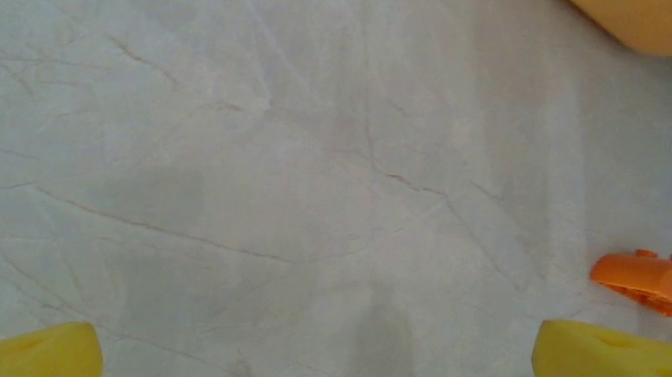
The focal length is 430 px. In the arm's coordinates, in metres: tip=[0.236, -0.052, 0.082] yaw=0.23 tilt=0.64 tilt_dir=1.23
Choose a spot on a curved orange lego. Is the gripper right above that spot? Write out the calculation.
Curved orange lego: at (641, 276)
Spot straight below the gripper: (245, 292)
Error right in the picture ~ 0.172 m
Error up in the picture ~ -0.002 m
Picture right, in the arm's axes = (cos(yaw), sin(yaw)) = (cos(0.23), sin(0.23)) = (0.974, 0.228)
Picture up, in the arm's axes = (-sin(yaw), cos(yaw)) = (-0.228, 0.974)
Move = error right * picture right + error up * picture up = 0.172 * (0.974, 0.228) + (-0.002) * (-0.228, 0.974) = (0.168, 0.037) m
Goal = tip + move = (0.236, -0.052) + (0.168, 0.037) = (0.404, -0.015) m
Distance to move = sqrt(0.168**2 + 0.037**2) = 0.172 m
Lined up (within 0.02 m)? 0.172 >= 0.02, so no
